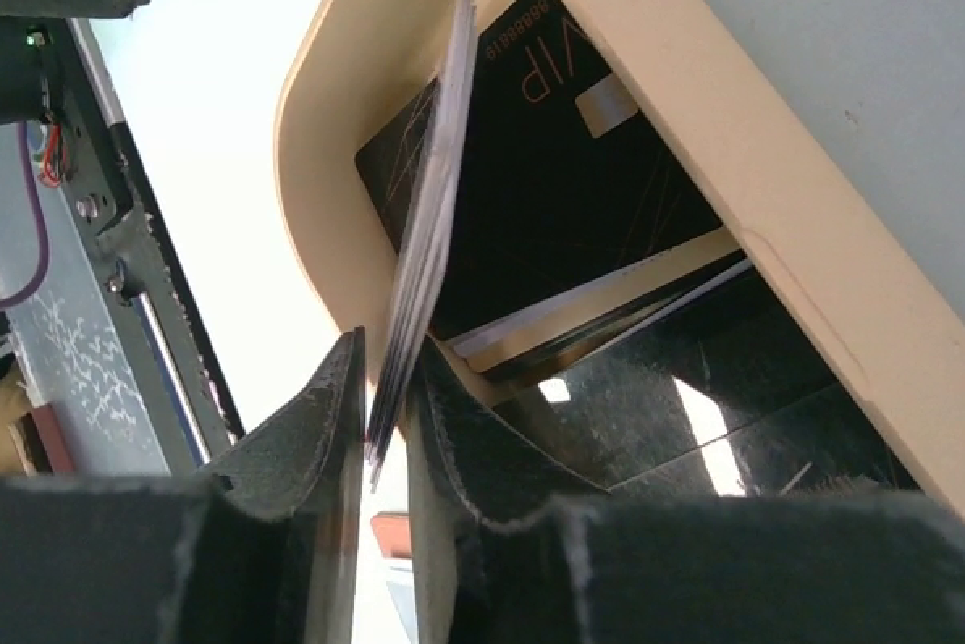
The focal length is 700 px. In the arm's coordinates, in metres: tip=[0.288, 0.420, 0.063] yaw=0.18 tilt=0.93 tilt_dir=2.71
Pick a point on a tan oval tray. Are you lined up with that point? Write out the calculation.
Tan oval tray: at (949, 411)
Spot straight below the gripper: (471, 305)
Gap right in the image ≈ 0.090 m
Gap up in the image ≈ 0.022 m (as if seen from straight overhead; perspective puts the point's pixel below the landing spot)
Image right, in the arm's axes = (cos(yaw), sin(yaw)) = (cos(0.18), sin(0.18)) = (0.984, 0.179)
Image up, in the arm's axes = (-sin(yaw), cos(yaw)) = (-0.179, 0.984)
Move = gap right × image right + gap up × image up = 0.090 × (0.984, 0.179) + 0.022 × (-0.179, 0.984) = (0.085, 0.038) m
Goal = tip + move = (0.288, 0.420) + (0.085, 0.038) = (0.373, 0.458) m
Distance to move = √(0.085² + 0.038²) = 0.093 m
Lined up (within 0.02 m)? 0.093 ≥ 0.02, so no
